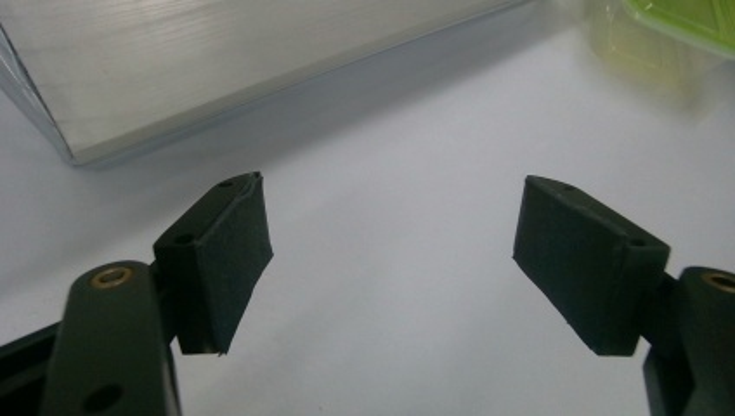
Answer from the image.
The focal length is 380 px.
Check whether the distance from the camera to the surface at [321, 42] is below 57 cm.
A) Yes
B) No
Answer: A
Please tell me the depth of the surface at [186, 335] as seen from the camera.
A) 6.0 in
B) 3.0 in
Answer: B
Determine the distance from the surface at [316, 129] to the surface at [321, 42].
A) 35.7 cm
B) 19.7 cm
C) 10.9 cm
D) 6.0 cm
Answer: D
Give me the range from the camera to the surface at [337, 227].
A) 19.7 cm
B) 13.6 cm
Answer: A
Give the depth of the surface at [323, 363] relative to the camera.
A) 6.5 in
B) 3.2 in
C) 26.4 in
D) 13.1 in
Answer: A
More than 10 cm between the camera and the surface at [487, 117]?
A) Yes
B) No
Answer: A
